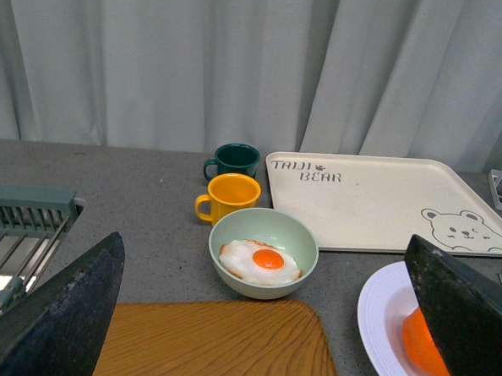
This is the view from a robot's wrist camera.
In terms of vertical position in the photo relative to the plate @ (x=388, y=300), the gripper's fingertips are further up.
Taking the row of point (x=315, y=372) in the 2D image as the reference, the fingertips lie above it.
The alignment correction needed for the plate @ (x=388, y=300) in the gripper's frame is 0.176 metres right and 0.247 metres down.
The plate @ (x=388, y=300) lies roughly 0.360 metres from the fingertips.
